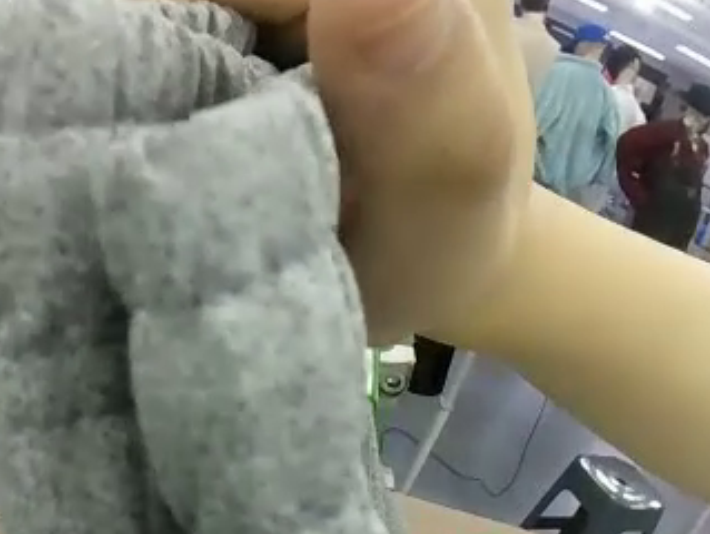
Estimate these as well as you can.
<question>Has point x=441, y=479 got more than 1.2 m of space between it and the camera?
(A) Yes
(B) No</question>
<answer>(A)</answer>
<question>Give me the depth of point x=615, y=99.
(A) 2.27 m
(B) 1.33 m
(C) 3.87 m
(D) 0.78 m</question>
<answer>(C)</answer>
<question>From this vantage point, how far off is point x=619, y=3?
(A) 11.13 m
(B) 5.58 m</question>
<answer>(B)</answer>
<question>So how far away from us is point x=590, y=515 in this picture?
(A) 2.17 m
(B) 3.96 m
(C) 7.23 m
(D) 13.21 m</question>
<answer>(A)</answer>
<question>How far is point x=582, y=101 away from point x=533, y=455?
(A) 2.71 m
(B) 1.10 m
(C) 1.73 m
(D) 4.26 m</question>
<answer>(C)</answer>
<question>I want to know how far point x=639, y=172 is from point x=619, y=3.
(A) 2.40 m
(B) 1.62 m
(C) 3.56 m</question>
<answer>(A)</answer>
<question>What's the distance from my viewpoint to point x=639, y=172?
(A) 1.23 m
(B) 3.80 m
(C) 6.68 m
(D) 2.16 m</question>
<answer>(B)</answer>
